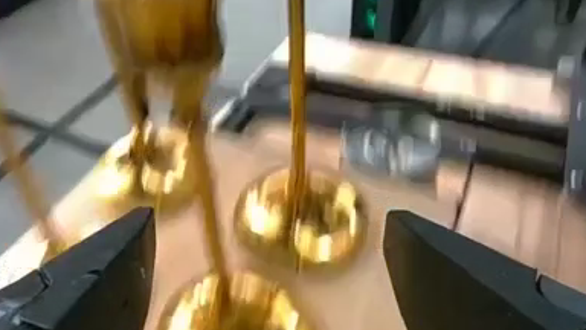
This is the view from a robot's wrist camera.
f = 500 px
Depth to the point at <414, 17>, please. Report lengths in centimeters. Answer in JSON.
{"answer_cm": 216.2}
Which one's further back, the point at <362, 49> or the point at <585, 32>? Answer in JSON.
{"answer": "point at <585, 32>"}
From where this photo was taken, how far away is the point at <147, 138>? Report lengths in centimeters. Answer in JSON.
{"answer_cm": 27.4}
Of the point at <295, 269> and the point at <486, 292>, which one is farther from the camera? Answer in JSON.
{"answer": "point at <295, 269>"}
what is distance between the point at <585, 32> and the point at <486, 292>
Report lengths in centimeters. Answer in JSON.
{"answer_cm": 252.8}
